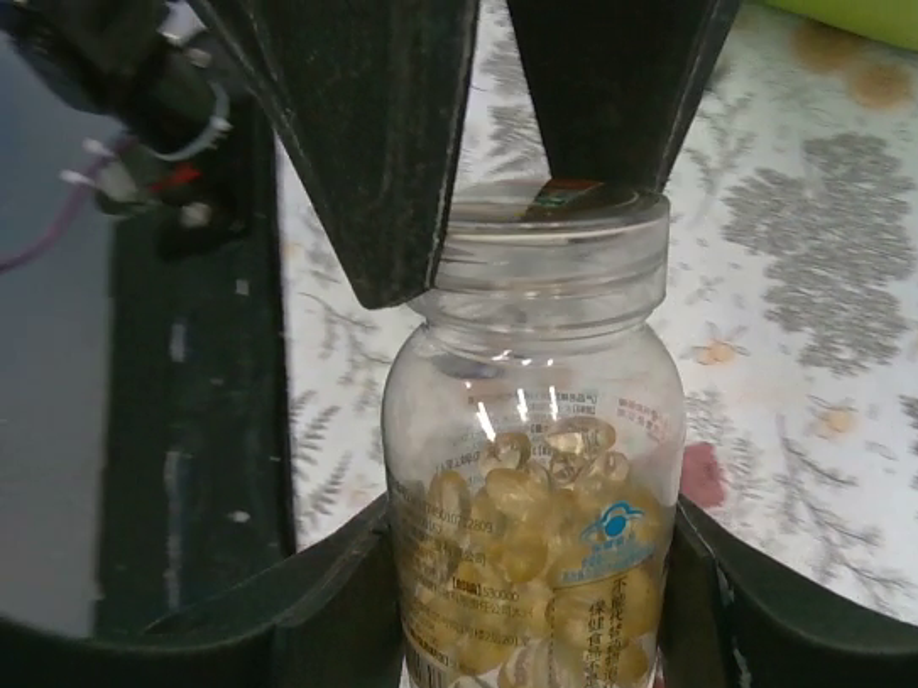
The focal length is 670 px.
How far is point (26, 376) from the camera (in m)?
0.445
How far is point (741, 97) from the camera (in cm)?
35.8
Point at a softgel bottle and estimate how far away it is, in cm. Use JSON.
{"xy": [535, 396], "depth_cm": 9.4}
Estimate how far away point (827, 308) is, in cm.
30.6
